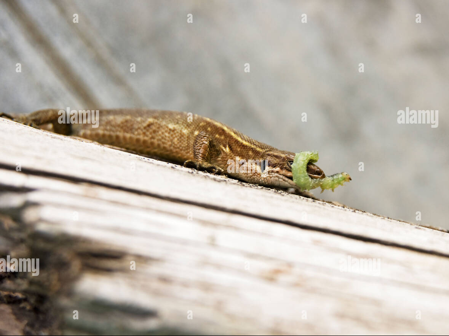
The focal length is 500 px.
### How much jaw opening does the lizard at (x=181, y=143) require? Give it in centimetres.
1.0 centimeters

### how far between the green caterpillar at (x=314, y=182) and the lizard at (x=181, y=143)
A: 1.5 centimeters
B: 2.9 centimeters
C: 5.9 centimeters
B: 2.9 centimeters

